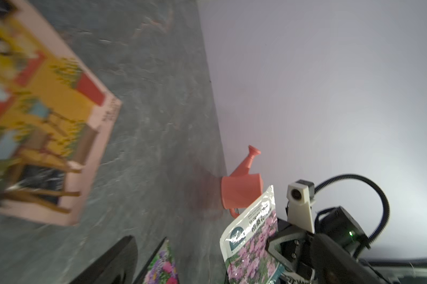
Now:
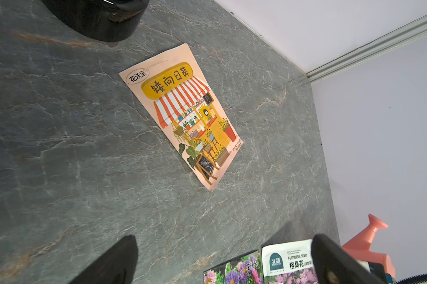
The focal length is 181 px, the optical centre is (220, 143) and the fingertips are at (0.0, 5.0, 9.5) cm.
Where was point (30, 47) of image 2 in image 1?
out of view
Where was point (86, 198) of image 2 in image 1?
out of view
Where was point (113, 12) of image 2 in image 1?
out of view
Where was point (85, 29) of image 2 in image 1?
out of view
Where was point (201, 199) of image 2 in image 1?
[52, 247]
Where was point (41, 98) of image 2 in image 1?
out of view
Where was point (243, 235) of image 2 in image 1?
[146, 235]
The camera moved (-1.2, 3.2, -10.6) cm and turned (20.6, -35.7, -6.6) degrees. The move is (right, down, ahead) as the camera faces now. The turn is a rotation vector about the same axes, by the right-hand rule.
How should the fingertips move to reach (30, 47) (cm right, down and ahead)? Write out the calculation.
Match in image 1: out of view, so can't triangulate
Depth by eye: about 15.1 cm
Right of the camera: about -15.9 cm
Down from the camera: about -7.6 cm
Offset = (right, down, depth) - fingertips = (-15.9, -7.6, 15.1) - (0.0, 5.0, 9.5) = (-15.9, -12.6, 5.6) cm
Would closing now pinch that exact spot? no
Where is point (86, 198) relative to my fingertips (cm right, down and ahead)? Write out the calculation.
Match in image 1: out of view, so can't triangulate
Depth by eye: about 15.7 cm
Right of the camera: about -11.7 cm
Down from the camera: about 4.5 cm
Offset = (right, down, depth) - fingertips = (-11.7, 4.5, 15.7) - (0.0, 5.0, 9.5) = (-11.7, -0.5, 6.2) cm
Would closing now pinch that exact spot? no
